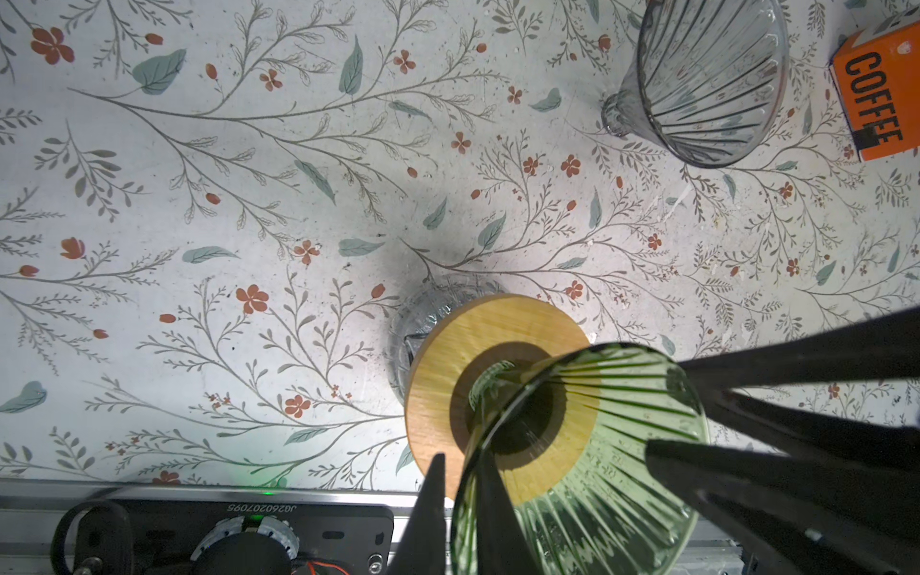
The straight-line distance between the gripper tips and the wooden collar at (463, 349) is 5.8 cm.
